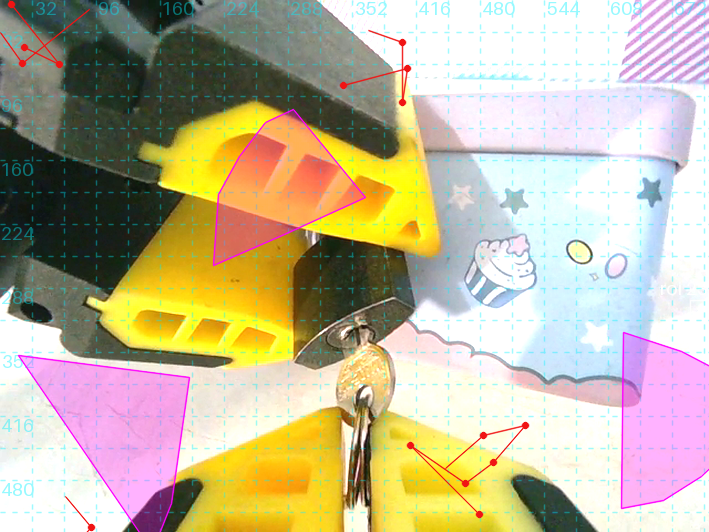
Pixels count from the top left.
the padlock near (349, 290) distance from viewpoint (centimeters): 9
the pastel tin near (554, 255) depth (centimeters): 10
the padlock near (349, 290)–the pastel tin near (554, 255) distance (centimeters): 5
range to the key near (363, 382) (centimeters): 9
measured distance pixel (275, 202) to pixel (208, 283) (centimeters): 3
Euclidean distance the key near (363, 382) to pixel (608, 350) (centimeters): 6
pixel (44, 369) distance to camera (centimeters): 28
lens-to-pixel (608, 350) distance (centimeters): 10
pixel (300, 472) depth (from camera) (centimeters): 7
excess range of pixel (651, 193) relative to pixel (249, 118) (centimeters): 3
